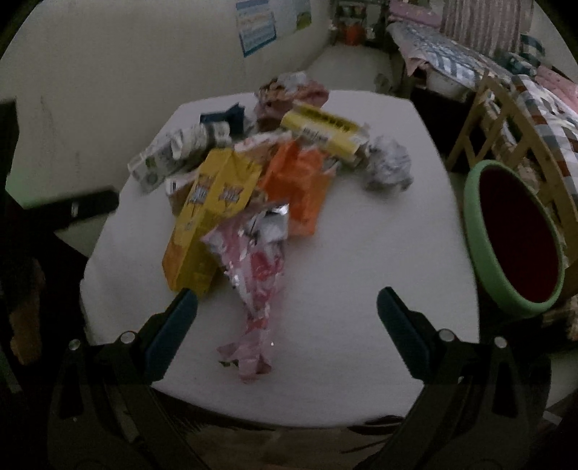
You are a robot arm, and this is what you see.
<question>How far apart are the crumpled paper ball @ (x=388, y=168) and the yellow box @ (x=325, y=132) in real space, point to point?</question>
<answer>Somewhere around 9cm.</answer>
<question>At what distance from the camera does the white table @ (x=343, y=275) appear?</question>
<answer>Approximately 21cm.</answer>
<question>Give the depth of the orange bag @ (x=300, y=184) relative to the camera.</question>
<answer>The depth is 22cm.</answer>
<question>I'm wondering how far the orange bag @ (x=300, y=184) is from the pink foil wrapper @ (x=253, y=275).</question>
<answer>10cm or so.</answer>
<question>what's the real distance the white milk carton @ (x=155, y=163) to the yellow-orange carton @ (x=211, y=213)</question>
<answer>That's roughly 20cm.</answer>
<question>camera to the yellow box @ (x=325, y=132) distance pls</question>
<answer>It's roughly 26cm from the lens.</answer>
<question>Does the crumpled paper ball @ (x=388, y=168) lie farther from the camera than the white milk carton @ (x=155, y=163)? True or false?</question>
<answer>false</answer>
